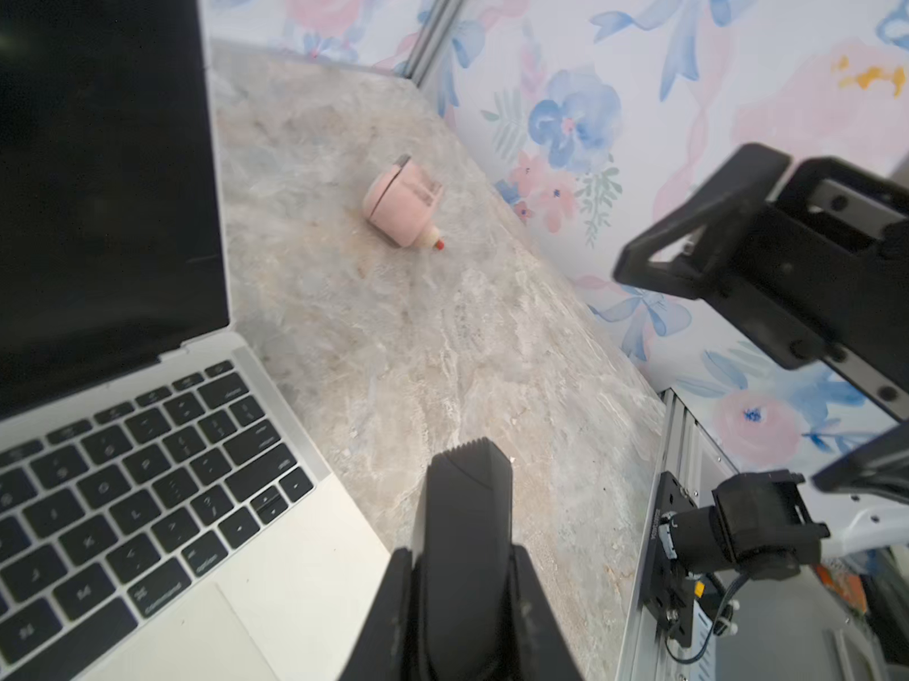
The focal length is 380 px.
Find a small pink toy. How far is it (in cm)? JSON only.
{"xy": [399, 206], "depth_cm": 40.1}
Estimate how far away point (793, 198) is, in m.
0.164
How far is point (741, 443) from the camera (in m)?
0.672
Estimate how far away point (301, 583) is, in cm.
22.7
